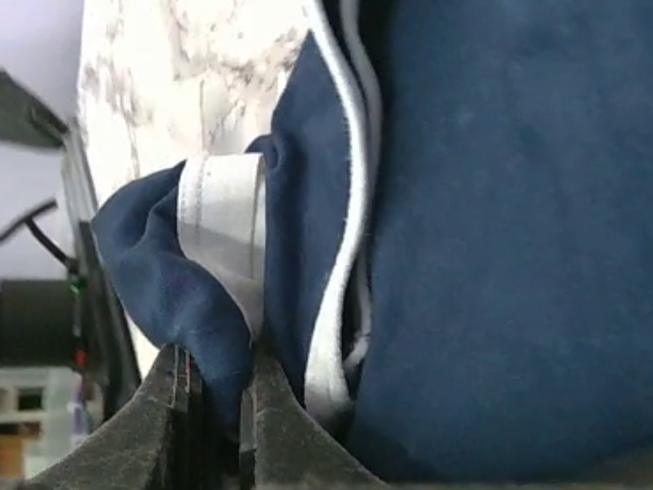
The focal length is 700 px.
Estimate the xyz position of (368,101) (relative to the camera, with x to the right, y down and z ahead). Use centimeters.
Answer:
(0.6, -2.2, 11.0)

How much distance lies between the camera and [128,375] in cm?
38.0

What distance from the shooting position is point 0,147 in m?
0.68

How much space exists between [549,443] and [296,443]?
0.03 m

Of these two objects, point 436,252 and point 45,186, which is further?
point 45,186

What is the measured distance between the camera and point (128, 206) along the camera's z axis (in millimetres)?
148

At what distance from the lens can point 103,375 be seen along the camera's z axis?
0.41m

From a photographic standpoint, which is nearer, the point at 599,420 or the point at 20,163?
the point at 599,420

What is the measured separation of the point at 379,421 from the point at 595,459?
0.04 metres

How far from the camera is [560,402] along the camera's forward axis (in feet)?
0.25

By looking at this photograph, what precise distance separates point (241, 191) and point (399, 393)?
57 millimetres

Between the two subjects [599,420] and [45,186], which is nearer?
[599,420]

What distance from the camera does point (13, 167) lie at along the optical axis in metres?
0.70

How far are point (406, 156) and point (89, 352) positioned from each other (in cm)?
38.1

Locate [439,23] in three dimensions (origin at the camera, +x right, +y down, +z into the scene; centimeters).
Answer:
(1.5, -3.0, 9.9)

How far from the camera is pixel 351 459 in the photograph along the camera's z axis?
0.262ft

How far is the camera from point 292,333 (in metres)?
0.13

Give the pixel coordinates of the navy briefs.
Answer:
(535, 197)
